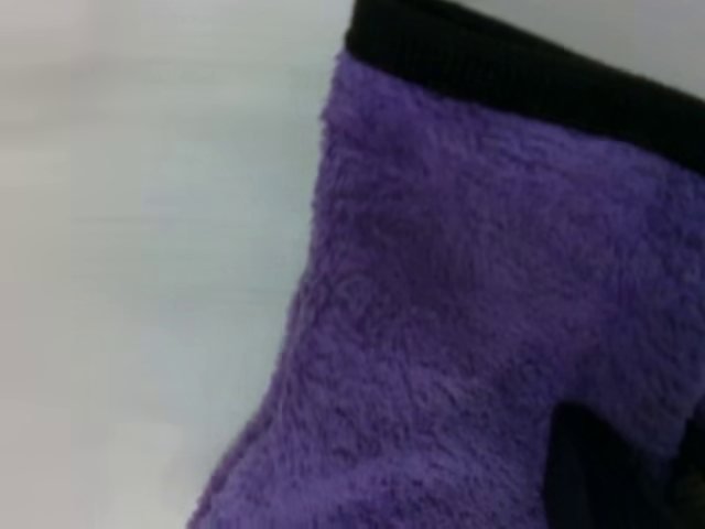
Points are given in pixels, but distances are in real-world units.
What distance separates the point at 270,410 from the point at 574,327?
0.060 meters

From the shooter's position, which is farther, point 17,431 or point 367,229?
point 17,431

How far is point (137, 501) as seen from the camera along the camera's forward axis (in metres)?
0.147

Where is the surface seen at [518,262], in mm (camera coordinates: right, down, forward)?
(31, -1, 120)

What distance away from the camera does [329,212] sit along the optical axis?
0.407 feet

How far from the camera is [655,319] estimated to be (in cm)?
11.9

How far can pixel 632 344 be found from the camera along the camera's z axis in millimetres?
120

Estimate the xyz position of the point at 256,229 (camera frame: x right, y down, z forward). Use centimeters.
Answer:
(-1.7, -0.8, 12.9)

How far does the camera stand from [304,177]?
126 mm

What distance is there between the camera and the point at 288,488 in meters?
0.131

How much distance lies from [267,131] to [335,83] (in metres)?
0.016

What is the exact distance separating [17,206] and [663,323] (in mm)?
125

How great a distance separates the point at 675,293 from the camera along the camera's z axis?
0.117m

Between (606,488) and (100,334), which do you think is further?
(100,334)

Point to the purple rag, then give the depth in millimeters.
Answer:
(463, 332), 123 millimeters

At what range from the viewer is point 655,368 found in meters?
0.119

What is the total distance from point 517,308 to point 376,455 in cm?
3.8

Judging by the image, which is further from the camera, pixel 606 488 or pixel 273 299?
pixel 273 299
